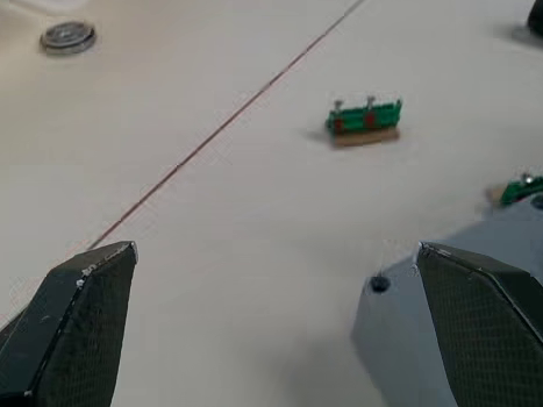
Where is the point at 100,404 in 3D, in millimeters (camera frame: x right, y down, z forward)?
(-28, 33, 71)

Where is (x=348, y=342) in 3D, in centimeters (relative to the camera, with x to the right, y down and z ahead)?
(3.6, 6.5, 21.6)

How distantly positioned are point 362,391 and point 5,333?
171 mm

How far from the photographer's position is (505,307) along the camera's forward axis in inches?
2.84

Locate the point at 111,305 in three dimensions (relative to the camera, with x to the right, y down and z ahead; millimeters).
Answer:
(-29, 18, 80)

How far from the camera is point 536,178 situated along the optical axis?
0.249 m

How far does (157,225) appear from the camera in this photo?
267 millimetres

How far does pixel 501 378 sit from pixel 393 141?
10.18 inches

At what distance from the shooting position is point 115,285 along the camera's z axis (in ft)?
0.272

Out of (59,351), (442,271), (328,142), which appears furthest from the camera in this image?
(328,142)

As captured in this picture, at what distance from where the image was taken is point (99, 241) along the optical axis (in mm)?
257

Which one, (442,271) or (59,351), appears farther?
(442,271)

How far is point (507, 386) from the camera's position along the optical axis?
0.070 metres

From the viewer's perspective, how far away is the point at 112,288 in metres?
0.081

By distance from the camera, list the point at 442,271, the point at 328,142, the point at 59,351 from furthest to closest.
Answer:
1. the point at 328,142
2. the point at 442,271
3. the point at 59,351

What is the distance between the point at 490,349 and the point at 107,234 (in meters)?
0.227

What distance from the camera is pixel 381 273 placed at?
0.179 meters

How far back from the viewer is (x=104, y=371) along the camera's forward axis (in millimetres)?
74

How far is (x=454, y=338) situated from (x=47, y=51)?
43.9 centimetres

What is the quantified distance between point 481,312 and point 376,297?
10.2 centimetres

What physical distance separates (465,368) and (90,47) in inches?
16.95

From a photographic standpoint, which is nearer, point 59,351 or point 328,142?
point 59,351
